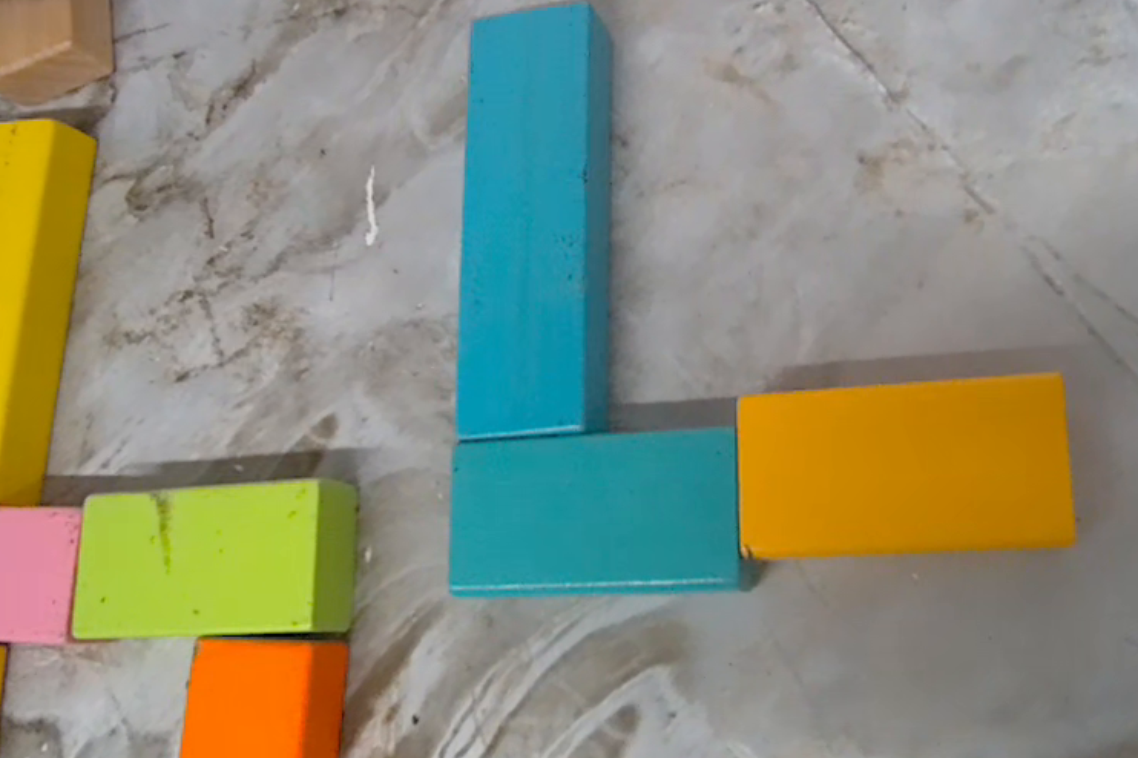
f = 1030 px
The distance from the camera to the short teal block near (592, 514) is 20.2 cm.
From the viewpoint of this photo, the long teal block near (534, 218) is 21.7 cm away.
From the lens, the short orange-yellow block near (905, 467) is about 18.9 cm away.
